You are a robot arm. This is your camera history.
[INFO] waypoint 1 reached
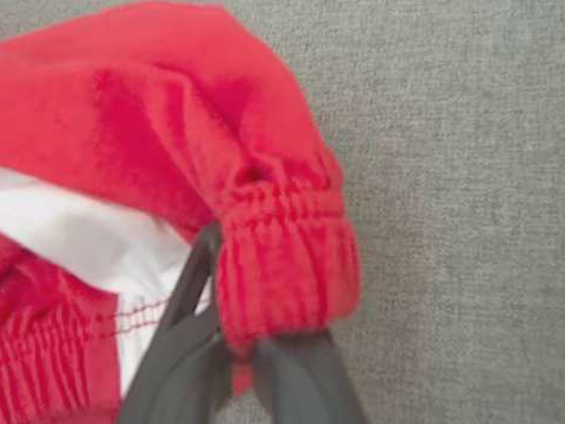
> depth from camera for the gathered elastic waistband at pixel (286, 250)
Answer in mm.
Around 80 mm
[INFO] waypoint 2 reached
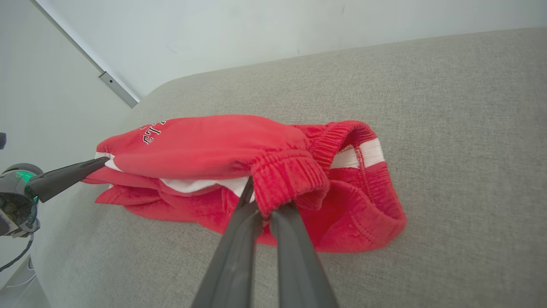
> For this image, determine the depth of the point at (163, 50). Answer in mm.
Around 698 mm
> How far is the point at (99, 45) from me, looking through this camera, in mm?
Around 816 mm
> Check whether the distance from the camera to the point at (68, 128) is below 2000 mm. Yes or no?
Yes
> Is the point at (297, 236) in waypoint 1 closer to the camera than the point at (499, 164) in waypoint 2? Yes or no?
Yes
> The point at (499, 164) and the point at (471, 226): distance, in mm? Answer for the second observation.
Around 45 mm
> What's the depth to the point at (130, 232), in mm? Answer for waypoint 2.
Around 214 mm
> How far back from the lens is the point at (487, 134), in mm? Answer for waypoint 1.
Around 136 mm
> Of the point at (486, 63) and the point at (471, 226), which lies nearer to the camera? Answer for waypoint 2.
The point at (471, 226)
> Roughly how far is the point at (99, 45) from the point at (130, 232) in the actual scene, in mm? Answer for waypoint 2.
Around 963 mm
